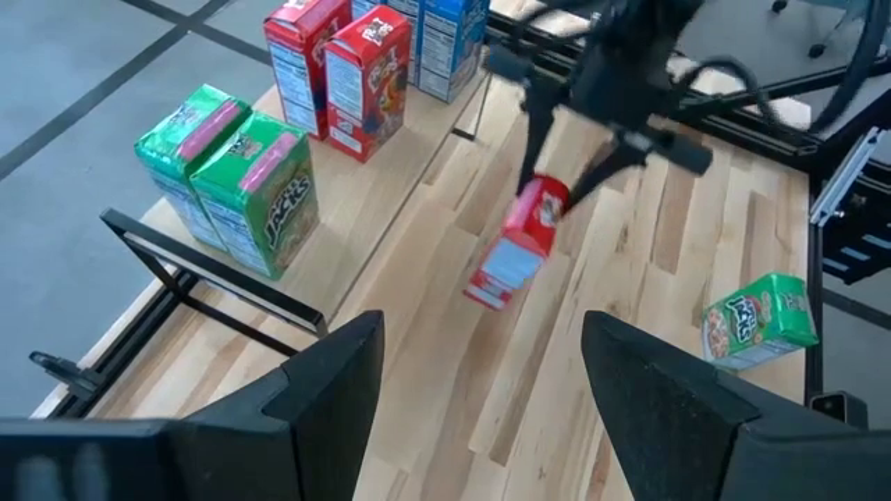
Pushed sideways the short way to the frame's border, which border does the green box seen at (759, 322) hit, left or right?
[A] left [B] right
[B]
Suppose you stand behind the camera facing the same way. Which shoulder, left or right, is the green box seen at (759, 322) closer to?
[A] right [B] left
[A]
